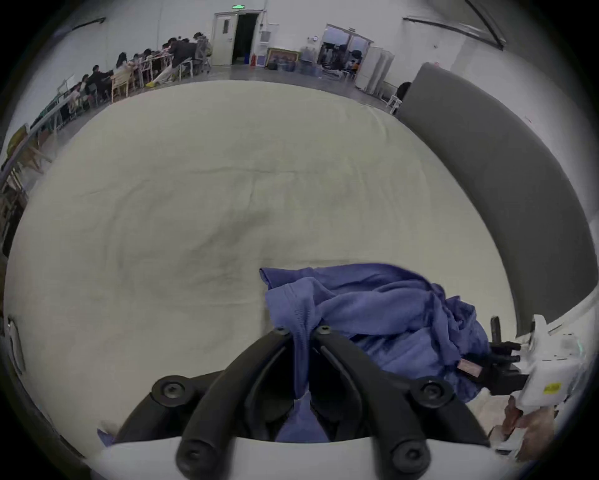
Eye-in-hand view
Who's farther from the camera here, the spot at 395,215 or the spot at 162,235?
the spot at 395,215
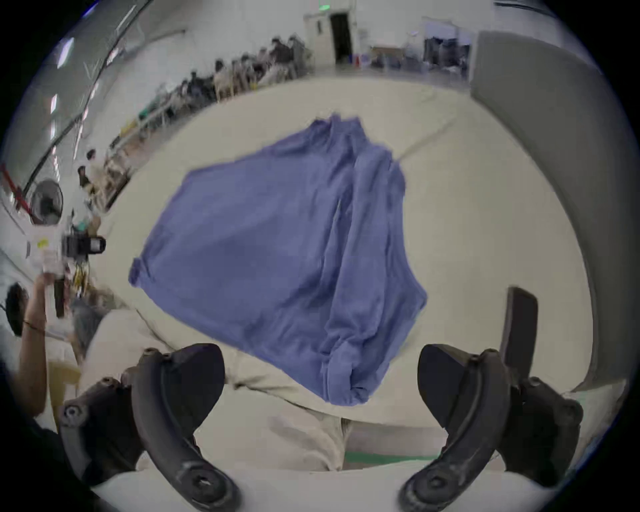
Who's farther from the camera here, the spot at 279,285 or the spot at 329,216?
the spot at 329,216
